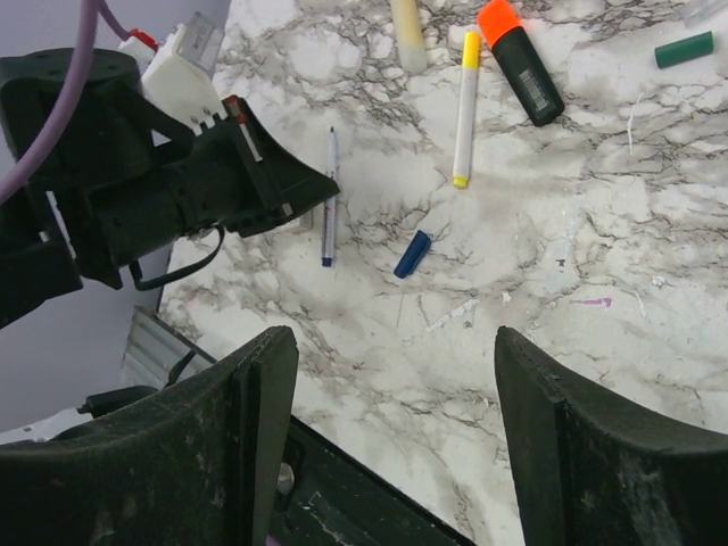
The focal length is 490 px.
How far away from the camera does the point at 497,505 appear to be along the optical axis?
336 millimetres

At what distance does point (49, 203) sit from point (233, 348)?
299 millimetres

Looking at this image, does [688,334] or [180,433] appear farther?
[688,334]

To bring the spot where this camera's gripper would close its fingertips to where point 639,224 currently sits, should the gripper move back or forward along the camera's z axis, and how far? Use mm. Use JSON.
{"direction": "forward", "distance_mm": 142}

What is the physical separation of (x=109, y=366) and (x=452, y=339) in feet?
1.827

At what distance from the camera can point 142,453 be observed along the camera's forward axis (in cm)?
6.8

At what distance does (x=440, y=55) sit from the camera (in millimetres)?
409

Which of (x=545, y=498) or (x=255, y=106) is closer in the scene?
(x=545, y=498)

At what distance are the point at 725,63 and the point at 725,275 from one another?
12.4 cm

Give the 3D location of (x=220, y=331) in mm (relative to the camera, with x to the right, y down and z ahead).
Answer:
(-164, 68, 586)

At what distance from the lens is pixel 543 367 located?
102 mm

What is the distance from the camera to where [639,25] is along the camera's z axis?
0.989 ft

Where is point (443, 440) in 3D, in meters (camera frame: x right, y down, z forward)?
(0.061, 0.128, 0.371)

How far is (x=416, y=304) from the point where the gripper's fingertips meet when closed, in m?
0.253

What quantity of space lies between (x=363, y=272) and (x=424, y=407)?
0.131m

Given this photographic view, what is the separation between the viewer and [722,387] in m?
0.253

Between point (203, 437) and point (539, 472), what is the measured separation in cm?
6.2

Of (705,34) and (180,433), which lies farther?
(705,34)

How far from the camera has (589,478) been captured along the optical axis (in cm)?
6.5

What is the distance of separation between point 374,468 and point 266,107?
39.9 centimetres

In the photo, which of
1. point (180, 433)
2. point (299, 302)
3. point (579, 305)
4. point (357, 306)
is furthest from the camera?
point (299, 302)

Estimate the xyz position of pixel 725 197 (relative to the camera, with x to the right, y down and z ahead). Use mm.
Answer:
(205, -43, 261)

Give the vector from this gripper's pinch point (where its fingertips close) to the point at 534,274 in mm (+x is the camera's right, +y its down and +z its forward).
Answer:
(109, -19, 186)

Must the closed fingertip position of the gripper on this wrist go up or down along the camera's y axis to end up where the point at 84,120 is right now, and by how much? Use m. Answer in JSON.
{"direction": "up", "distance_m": 0.102}

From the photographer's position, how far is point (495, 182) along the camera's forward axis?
1.190ft

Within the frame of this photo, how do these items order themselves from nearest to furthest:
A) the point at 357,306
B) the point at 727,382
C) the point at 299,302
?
the point at 727,382 → the point at 357,306 → the point at 299,302

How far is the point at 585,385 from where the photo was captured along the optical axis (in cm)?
9.3
